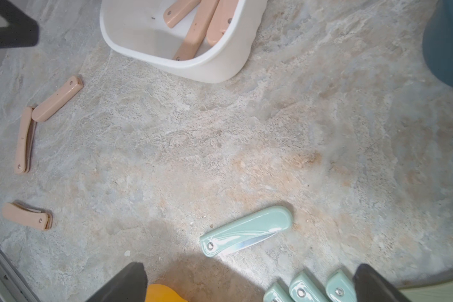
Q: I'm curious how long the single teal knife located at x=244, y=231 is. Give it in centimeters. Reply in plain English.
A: The overall length of the single teal knife located at x=244, y=231 works out to 10.2 cm.
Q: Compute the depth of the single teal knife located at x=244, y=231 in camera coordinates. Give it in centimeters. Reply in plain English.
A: The camera's distance to the single teal knife located at x=244, y=231 comes out to 21.4 cm.
